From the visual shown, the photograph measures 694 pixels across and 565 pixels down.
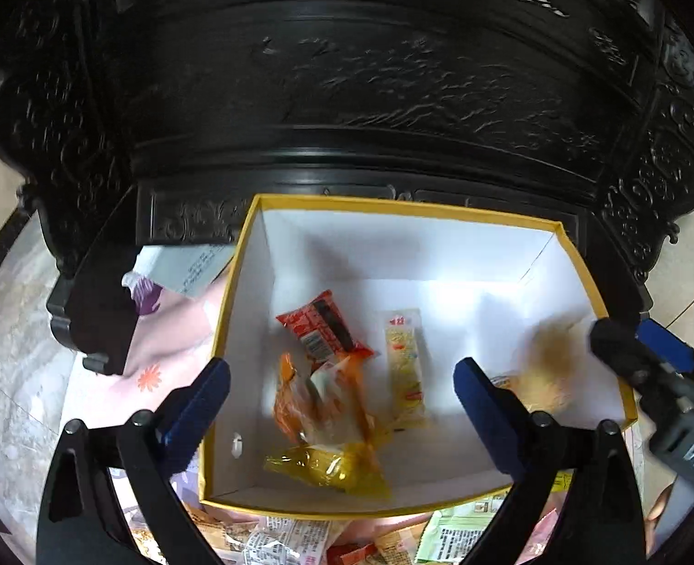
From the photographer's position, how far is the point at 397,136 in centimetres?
24.5

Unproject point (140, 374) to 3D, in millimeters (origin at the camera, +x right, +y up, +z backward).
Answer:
(-213, -96, -222)

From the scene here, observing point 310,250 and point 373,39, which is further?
point 310,250

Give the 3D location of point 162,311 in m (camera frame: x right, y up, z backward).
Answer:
(-0.215, -0.035, -0.278)

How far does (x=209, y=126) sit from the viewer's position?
0.723ft

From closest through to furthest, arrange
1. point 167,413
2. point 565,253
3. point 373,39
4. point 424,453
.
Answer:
point 167,413
point 373,39
point 424,453
point 565,253

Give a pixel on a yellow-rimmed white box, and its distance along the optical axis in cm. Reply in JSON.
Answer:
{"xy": [231, 305], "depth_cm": 17.1}

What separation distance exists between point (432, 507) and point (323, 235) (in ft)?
0.768

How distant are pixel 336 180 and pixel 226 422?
0.238 meters

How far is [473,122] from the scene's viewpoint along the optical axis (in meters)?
0.228

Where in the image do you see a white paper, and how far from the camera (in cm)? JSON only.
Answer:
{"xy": [190, 268], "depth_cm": 31.6}

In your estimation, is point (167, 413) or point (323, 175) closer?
point (167, 413)

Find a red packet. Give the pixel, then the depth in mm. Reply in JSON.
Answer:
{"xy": [325, 328], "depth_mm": 260}

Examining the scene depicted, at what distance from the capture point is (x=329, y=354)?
0.802 feet

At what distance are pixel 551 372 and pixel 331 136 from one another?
0.350 m

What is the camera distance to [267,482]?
176 mm

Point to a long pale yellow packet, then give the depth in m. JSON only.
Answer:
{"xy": [405, 369], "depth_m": 0.249}

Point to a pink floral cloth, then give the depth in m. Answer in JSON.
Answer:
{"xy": [167, 355], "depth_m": 0.243}

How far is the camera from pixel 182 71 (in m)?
0.168

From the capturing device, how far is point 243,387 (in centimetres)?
18.6

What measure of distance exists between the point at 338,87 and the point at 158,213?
0.771 feet

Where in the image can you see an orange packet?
(316,401)

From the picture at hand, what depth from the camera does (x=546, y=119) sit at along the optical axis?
21.1 centimetres
